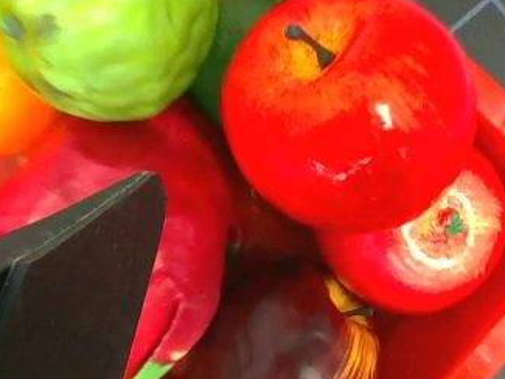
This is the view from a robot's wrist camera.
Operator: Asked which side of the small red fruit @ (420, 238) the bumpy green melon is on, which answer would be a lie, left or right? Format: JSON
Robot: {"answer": "right"}
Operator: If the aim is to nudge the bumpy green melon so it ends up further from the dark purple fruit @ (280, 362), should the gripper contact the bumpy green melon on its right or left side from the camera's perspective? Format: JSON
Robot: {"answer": "right"}
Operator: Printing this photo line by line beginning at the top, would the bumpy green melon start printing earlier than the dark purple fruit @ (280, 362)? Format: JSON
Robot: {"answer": "yes"}
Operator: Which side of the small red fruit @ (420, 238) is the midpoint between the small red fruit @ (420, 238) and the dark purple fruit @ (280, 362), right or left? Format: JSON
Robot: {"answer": "left"}
